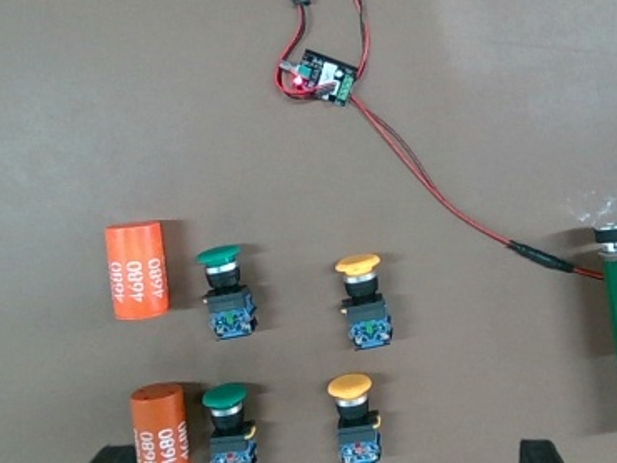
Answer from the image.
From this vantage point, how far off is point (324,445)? 0.607m
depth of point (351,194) 0.572m
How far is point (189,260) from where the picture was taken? 0.604m
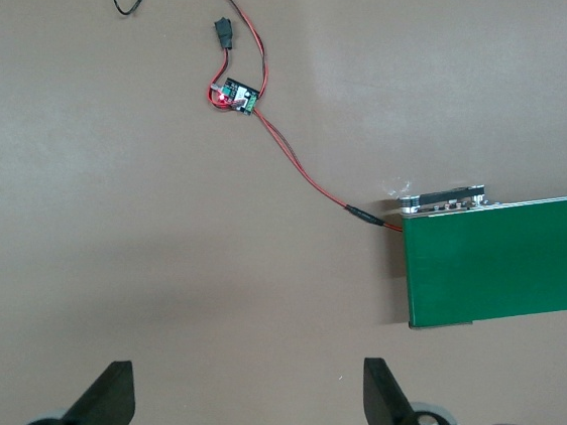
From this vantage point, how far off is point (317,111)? 0.550m
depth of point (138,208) 0.566m
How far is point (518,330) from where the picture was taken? 0.594m
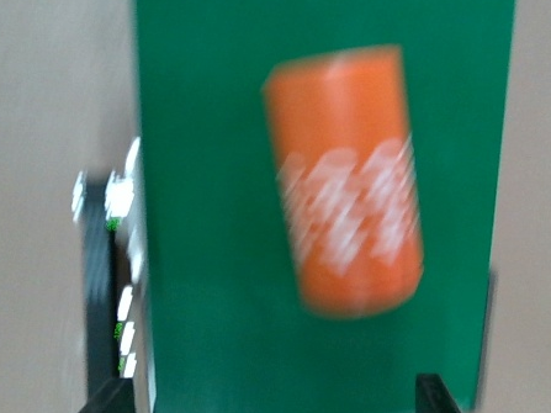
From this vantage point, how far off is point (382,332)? 0.205m
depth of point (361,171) 0.162m
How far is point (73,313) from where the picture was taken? 0.250m
